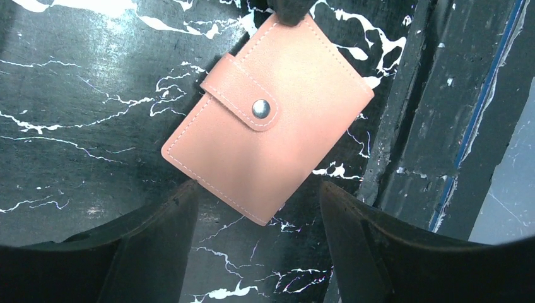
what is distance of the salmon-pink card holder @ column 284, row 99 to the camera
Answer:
It's roughly 5.7 inches from the lens.
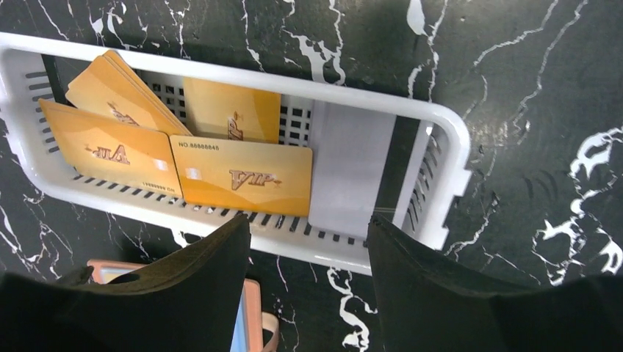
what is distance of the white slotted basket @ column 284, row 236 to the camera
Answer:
It's roughly 8.0 inches from the lens.
